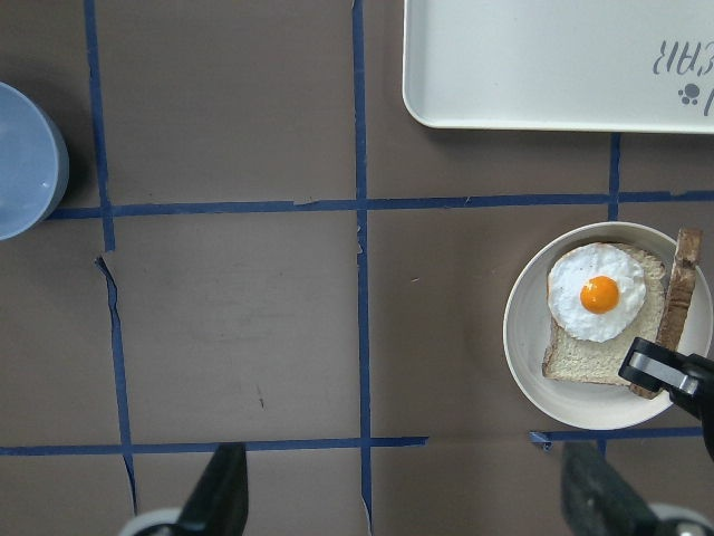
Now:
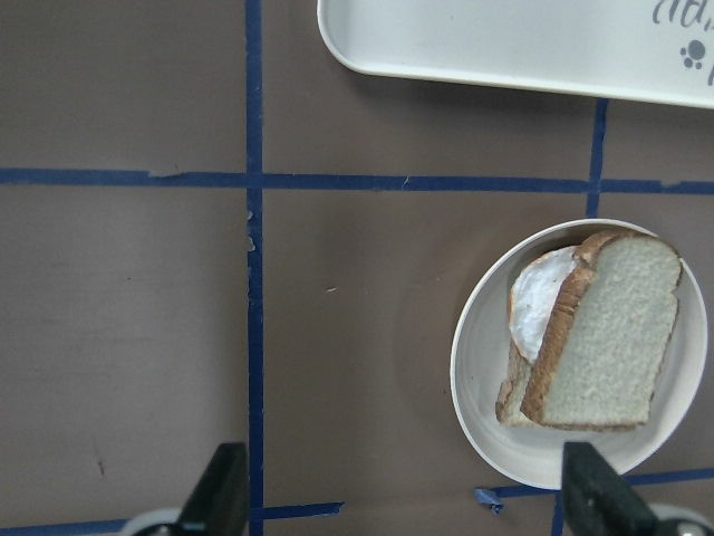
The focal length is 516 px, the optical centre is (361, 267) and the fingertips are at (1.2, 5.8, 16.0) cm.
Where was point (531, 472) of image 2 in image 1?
[574, 417]
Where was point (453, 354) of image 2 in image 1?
[506, 325]
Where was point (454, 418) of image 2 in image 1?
[510, 375]
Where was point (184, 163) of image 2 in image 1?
[315, 195]
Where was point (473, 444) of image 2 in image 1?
[527, 395]
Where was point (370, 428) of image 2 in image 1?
[447, 381]
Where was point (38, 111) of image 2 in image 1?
[226, 167]
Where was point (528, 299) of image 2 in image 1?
[561, 283]
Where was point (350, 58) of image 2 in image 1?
[425, 118]
